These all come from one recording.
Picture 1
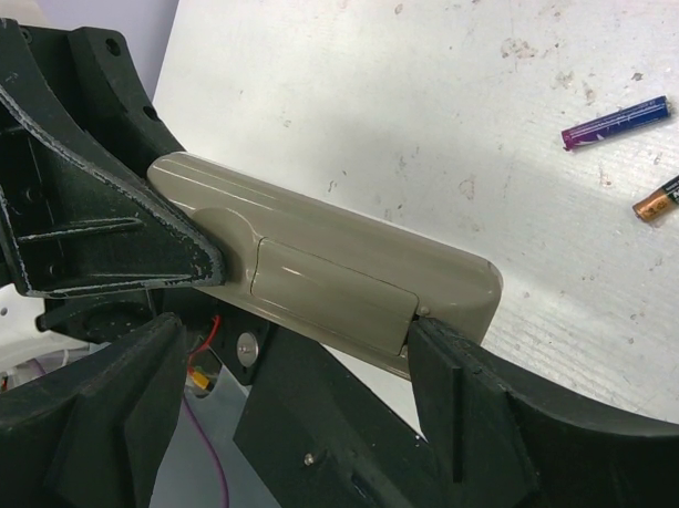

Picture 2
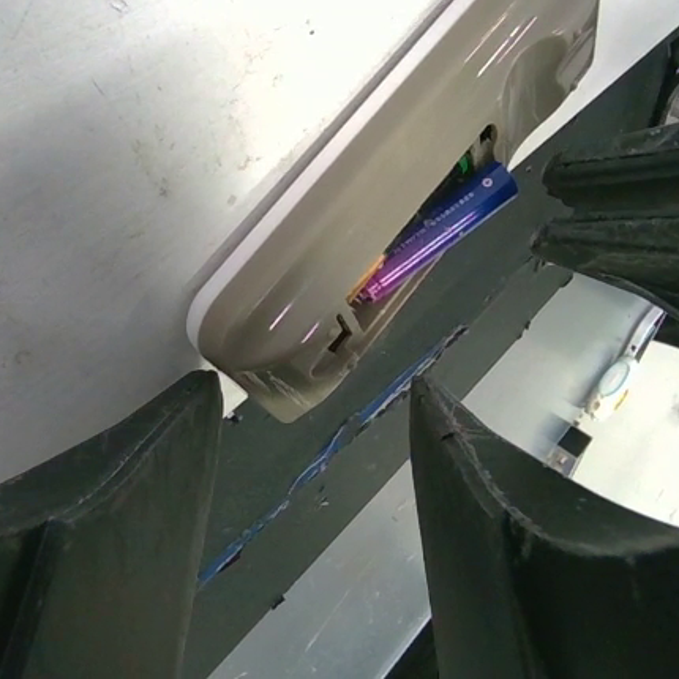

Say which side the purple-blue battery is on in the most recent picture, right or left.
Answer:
right
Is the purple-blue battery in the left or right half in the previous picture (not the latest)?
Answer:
right
